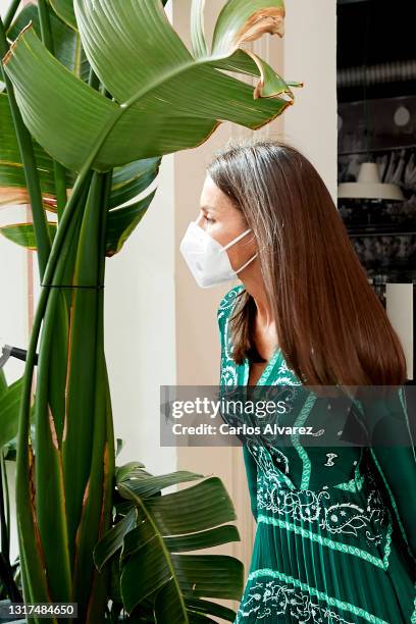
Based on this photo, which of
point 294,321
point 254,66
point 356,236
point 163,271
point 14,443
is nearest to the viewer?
point 254,66

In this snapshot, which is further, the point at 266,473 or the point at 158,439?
the point at 158,439

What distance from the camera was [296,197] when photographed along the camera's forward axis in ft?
4.17

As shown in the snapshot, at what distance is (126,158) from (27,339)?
43.9 inches

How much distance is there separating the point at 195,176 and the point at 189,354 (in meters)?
0.47

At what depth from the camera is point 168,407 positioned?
2150 mm

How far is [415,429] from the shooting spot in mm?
1193

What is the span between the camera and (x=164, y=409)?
2.17 metres

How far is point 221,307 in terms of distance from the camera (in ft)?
5.13

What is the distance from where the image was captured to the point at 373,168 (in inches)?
179

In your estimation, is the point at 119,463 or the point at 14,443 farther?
the point at 119,463

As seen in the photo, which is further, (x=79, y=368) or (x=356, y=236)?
(x=356, y=236)

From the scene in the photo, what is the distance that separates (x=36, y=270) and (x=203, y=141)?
103 cm

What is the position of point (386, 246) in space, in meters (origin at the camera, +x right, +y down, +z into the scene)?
(1.01, -0.37, 4.57)

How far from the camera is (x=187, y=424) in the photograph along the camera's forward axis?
2.24 metres

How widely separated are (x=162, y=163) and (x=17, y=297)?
0.54m

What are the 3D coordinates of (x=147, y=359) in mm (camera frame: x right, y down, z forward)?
(-166, 130, 2209)

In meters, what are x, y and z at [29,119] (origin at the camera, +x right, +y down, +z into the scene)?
(-0.26, -0.27, 1.15)

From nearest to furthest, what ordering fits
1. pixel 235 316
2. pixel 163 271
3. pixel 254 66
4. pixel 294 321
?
1. pixel 254 66
2. pixel 294 321
3. pixel 235 316
4. pixel 163 271

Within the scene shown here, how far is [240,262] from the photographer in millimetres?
1360

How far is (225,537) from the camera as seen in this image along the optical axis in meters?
1.47

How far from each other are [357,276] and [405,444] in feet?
0.91

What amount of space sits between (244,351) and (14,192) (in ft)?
1.70
